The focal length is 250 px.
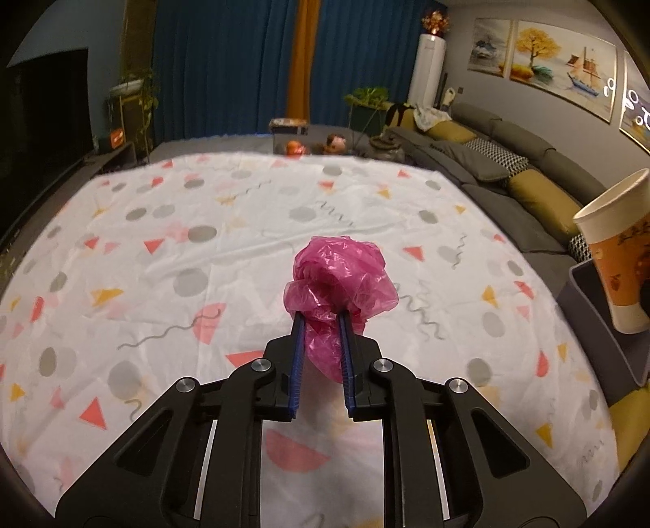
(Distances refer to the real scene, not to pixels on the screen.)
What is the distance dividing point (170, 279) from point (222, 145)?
8.908 feet

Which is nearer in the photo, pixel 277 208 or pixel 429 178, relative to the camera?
pixel 277 208

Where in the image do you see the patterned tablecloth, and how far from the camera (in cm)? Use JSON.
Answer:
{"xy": [163, 252], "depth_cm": 21.7}

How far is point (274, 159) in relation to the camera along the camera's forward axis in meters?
0.416

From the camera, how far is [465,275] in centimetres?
24.9

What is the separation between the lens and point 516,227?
39.54 inches

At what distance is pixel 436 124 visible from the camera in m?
2.060

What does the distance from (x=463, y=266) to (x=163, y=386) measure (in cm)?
31.7

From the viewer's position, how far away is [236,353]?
157mm

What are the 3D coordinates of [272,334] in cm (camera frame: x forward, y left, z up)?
(17.3, 3.6, -5.5)

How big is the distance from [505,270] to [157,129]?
3.546 metres

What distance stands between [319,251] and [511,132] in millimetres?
2466

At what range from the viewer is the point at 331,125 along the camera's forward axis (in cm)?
284.3

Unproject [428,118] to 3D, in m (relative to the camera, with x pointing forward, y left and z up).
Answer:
(2.112, -1.110, 1.469)

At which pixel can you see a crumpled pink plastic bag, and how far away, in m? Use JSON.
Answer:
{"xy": [339, 276], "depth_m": 0.112}

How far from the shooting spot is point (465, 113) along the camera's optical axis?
202.7 centimetres

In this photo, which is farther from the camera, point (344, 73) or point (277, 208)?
point (344, 73)

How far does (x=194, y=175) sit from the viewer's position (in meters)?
0.351

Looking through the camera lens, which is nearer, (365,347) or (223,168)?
(365,347)
